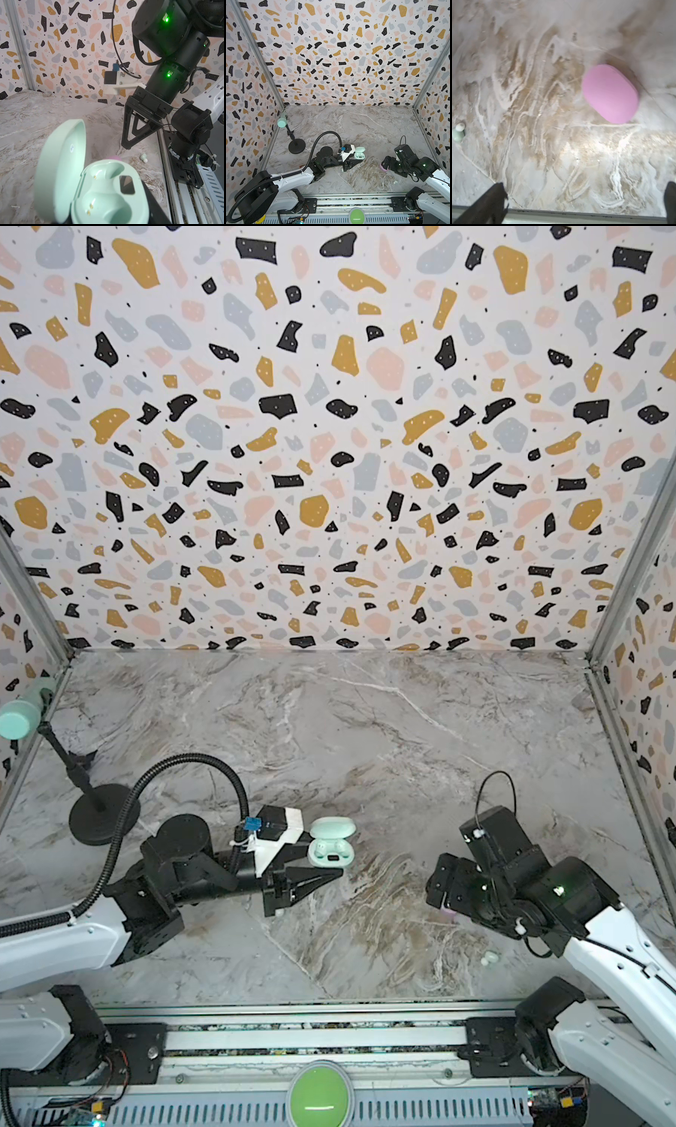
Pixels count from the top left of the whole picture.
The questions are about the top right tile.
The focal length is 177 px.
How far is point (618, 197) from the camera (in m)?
0.209
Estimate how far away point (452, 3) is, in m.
0.256
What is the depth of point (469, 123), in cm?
28.2
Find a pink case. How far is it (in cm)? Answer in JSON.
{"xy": [611, 94], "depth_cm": 16.8}
